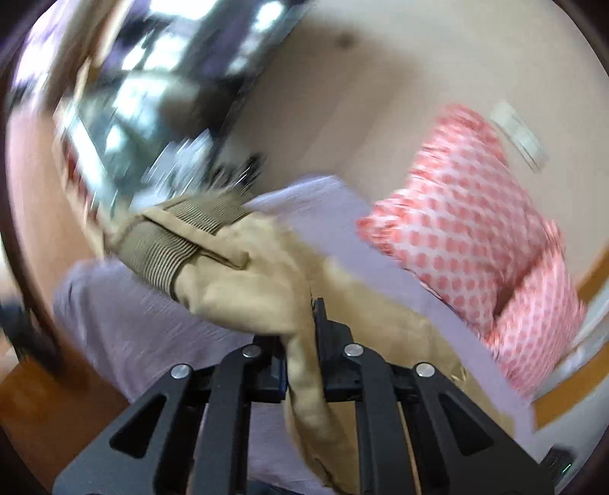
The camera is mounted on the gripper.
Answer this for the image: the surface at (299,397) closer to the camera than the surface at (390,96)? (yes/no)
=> yes
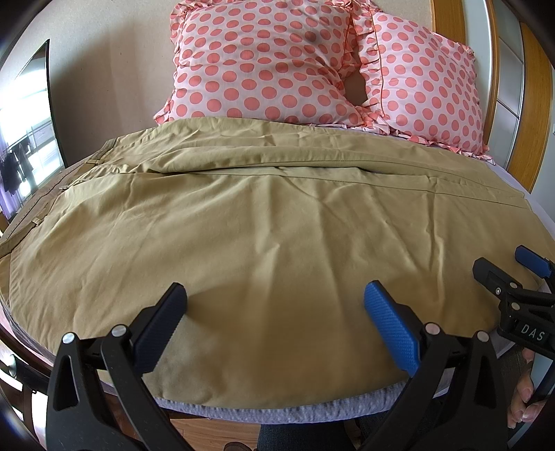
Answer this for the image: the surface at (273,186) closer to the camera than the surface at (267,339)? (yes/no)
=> no
